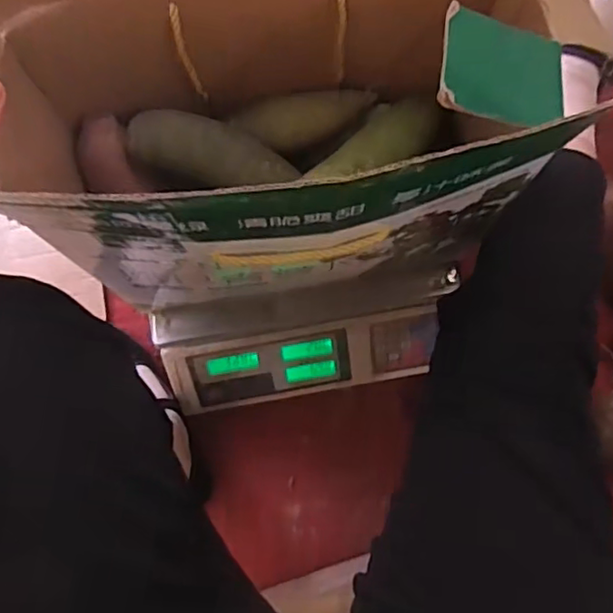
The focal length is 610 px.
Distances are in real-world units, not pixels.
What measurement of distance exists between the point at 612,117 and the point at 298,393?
56.5 centimetres

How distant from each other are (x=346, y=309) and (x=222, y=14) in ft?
1.014

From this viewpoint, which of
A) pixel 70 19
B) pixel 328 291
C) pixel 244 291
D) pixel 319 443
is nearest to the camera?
pixel 70 19

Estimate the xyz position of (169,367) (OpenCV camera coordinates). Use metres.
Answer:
(-0.152, 0.069, 0.673)

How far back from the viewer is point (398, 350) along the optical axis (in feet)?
2.267

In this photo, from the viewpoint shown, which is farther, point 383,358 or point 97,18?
point 383,358

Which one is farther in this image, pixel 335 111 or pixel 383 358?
pixel 383 358

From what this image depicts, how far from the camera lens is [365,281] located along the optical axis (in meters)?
0.640

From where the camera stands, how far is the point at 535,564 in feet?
1.279

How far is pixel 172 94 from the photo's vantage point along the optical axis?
528 millimetres

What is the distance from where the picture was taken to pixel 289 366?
0.692 metres

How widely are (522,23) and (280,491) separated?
1.799 feet

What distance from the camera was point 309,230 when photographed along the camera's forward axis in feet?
1.150

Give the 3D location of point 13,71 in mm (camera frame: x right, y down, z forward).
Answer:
(-201, -160, 420)

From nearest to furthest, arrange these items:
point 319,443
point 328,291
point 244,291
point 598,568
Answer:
point 598,568 → point 244,291 → point 328,291 → point 319,443

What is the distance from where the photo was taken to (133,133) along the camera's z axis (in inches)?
19.29

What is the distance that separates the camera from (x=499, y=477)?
420 mm

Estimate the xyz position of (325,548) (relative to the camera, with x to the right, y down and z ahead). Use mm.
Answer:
(23, 285, 703)

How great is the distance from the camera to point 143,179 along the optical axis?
509 millimetres

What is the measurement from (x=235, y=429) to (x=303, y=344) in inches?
5.95

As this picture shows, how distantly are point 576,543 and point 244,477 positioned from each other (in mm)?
429

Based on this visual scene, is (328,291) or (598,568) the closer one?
(598,568)

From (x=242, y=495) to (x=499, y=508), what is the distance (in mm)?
392
